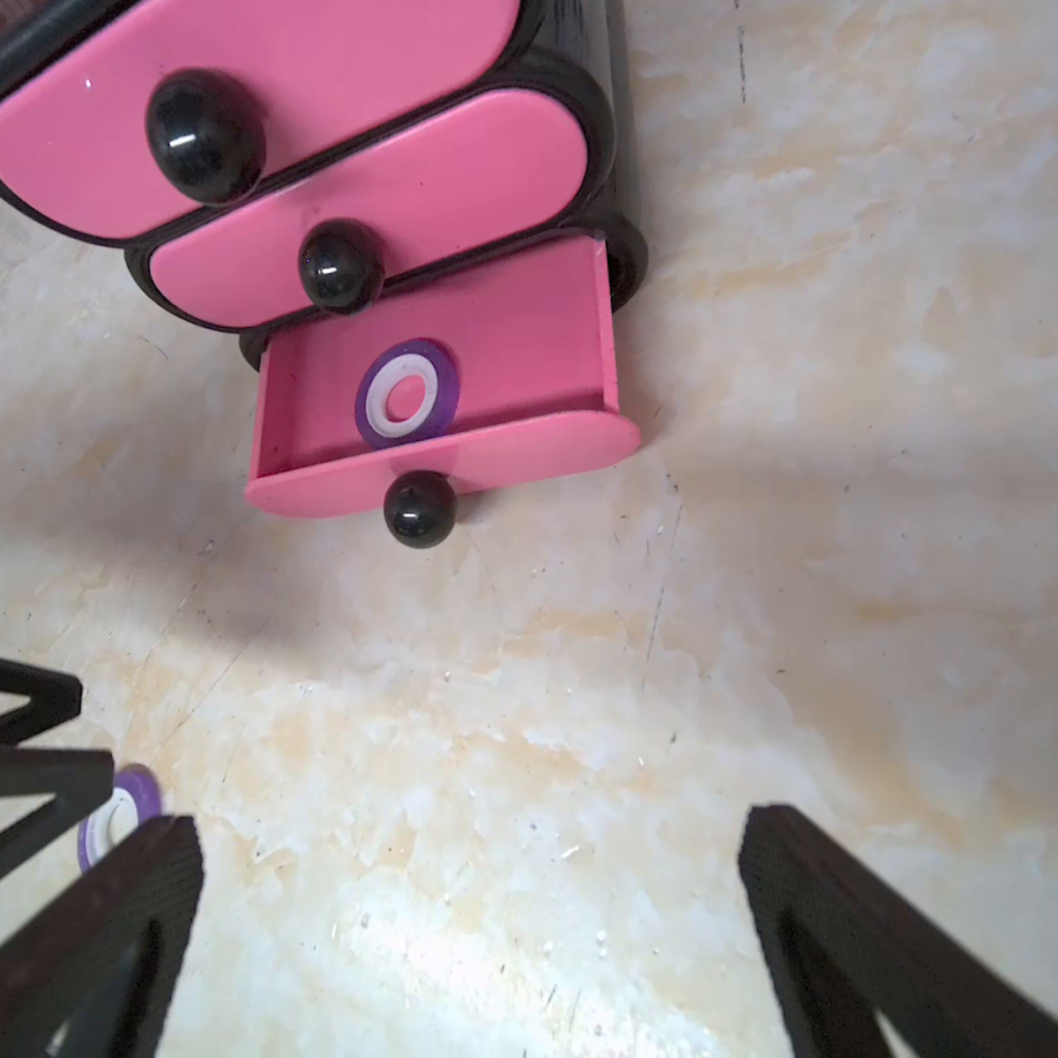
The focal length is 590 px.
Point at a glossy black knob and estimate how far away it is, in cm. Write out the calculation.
Location: (202, 115)
Edge pixels: (154, 155), (258, 118)
Span in the image = √((258 - 154)² + (155 - 118)²) = 110 px
Real span ≈ 3.0 cm
Depth = focal length × real span / span in the image = 590 × 3.0 / 110 = 16.1 cm
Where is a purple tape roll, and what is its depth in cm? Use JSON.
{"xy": [419, 358], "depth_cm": 28.5}
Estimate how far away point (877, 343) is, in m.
0.222
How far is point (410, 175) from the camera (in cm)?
19.4
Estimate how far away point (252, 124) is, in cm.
16.6
